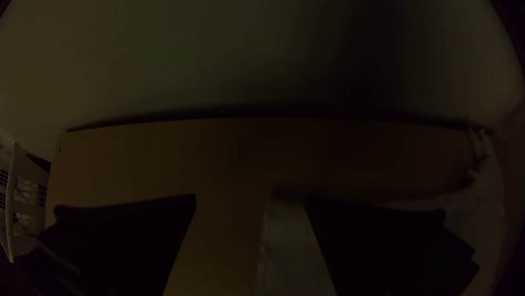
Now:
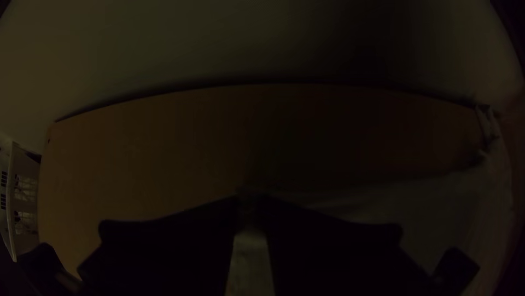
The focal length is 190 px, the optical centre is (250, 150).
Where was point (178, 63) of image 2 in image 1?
[202, 92]
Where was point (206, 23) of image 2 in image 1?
[234, 61]
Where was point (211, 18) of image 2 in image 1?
[240, 58]
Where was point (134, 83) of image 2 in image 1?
[156, 106]
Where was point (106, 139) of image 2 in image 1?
[130, 158]
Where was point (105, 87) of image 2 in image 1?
[126, 106]
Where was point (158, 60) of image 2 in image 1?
[184, 88]
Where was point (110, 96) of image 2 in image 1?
[130, 115]
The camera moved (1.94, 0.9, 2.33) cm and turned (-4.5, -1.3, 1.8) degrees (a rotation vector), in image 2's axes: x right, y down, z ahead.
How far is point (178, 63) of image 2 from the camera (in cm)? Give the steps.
Match in image 1: (202, 92)
Lens distortion: too large to triangulate
Depth ≈ 14.4 cm
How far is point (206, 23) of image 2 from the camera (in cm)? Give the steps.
Match in image 1: (234, 61)
Lens distortion: too large to triangulate
Depth ≈ 11.0 cm
